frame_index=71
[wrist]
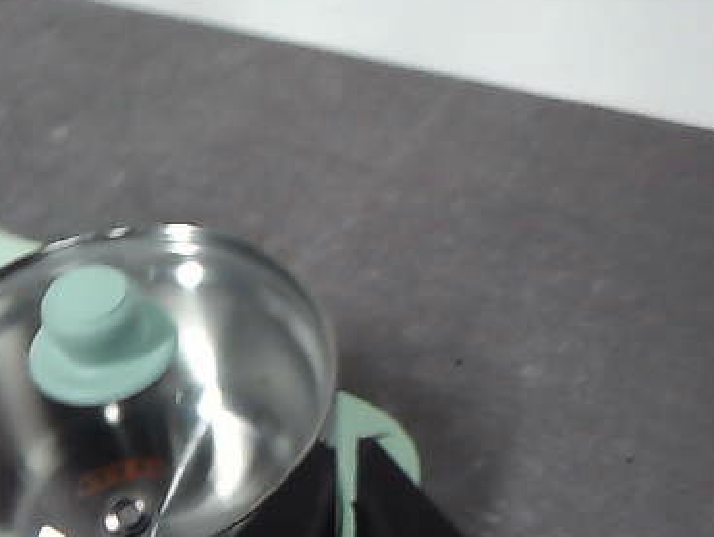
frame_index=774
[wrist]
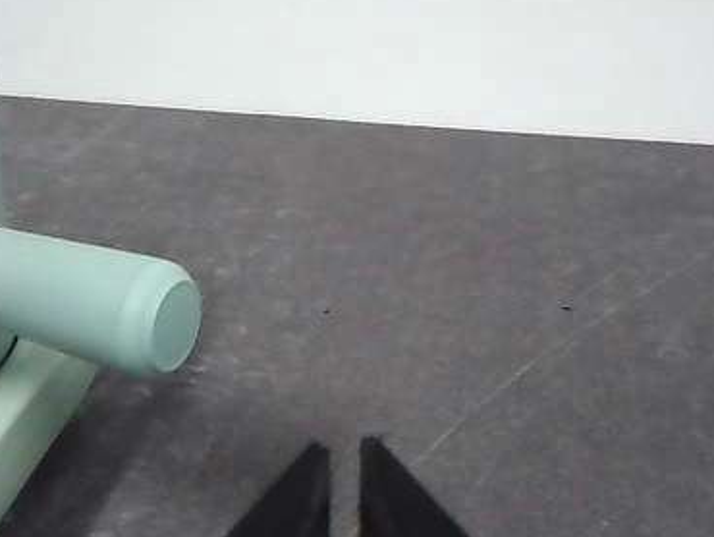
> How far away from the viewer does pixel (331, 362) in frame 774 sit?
The camera sees pixel (331, 362) in frame 774 at a depth of 0.408 m.
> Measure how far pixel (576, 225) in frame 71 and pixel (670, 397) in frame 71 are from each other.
The distance of pixel (576, 225) in frame 71 from pixel (670, 397) in frame 71 is about 0.148 m.
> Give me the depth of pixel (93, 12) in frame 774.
Pixel (93, 12) in frame 774 lies at roughly 0.719 m from the camera.
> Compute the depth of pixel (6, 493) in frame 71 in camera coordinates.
Pixel (6, 493) in frame 71 appears at a camera distance of 0.339 m.
